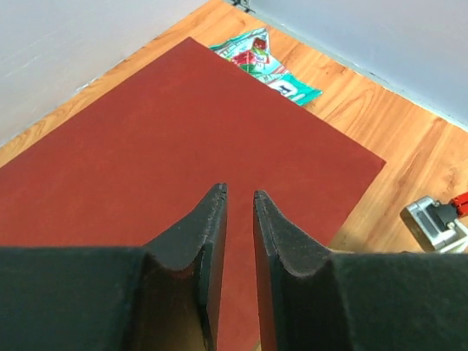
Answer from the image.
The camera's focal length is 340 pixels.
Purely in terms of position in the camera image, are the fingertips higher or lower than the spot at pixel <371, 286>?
Higher.

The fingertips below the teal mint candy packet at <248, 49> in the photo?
Yes.

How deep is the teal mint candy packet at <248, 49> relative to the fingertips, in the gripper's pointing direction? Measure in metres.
About 0.369 metres.

